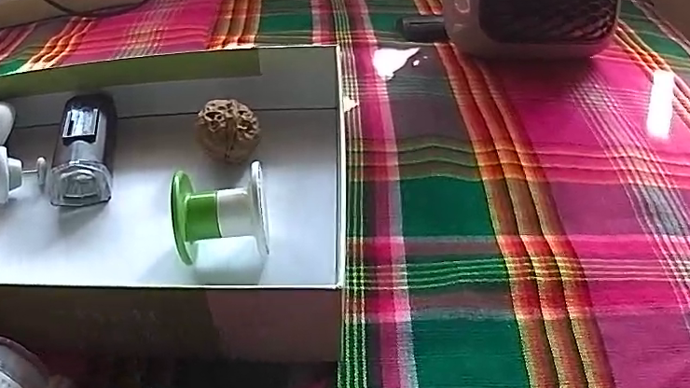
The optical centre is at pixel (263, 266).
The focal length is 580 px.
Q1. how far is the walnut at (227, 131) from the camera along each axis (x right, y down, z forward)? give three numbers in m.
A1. (-0.014, -0.056, 0.233)

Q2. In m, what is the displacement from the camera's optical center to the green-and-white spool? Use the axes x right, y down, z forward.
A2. (-0.012, -0.019, 0.193)

